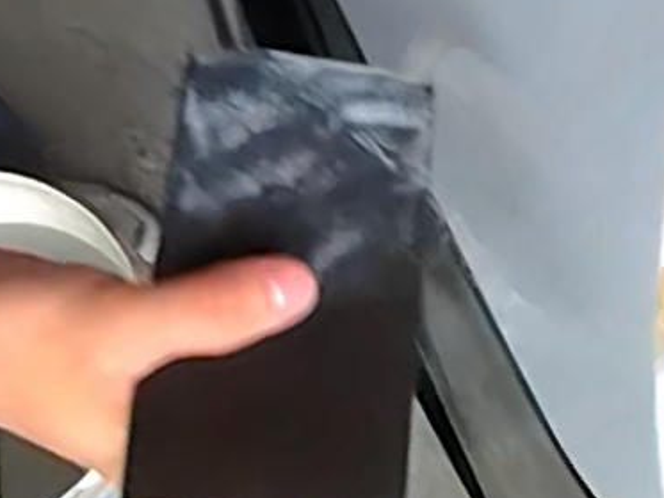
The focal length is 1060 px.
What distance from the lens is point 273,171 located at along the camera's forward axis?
1.018 feet

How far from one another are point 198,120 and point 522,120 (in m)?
0.115

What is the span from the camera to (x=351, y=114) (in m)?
0.318

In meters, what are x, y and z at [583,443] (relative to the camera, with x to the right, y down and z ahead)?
(0.095, 0.074, 0.395)

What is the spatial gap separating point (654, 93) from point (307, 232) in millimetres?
109

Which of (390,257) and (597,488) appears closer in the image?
(390,257)

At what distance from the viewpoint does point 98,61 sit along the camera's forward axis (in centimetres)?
128.0

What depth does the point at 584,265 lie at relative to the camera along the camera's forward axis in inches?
14.62

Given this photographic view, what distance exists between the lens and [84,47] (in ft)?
4.195

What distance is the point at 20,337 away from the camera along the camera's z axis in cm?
27.4

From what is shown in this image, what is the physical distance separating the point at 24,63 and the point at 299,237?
1029 millimetres

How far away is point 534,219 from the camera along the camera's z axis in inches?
15.06

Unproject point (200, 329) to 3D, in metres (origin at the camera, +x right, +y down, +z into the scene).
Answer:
(-0.035, 0.021, 0.278)

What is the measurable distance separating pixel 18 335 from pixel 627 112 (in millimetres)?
188

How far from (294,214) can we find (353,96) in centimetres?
4.3

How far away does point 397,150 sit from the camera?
0.314 metres

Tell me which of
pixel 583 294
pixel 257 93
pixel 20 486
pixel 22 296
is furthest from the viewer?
pixel 20 486

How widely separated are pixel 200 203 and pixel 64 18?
3.422 feet

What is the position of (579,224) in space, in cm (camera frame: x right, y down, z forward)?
(8.6, -0.8, 36.5)

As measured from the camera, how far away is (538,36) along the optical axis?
1.099 ft

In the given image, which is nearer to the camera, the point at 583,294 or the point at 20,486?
the point at 583,294

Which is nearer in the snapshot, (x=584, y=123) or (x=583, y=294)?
(x=584, y=123)

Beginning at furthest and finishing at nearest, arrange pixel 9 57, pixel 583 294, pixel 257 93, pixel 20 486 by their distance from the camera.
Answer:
pixel 9 57 > pixel 20 486 > pixel 583 294 > pixel 257 93
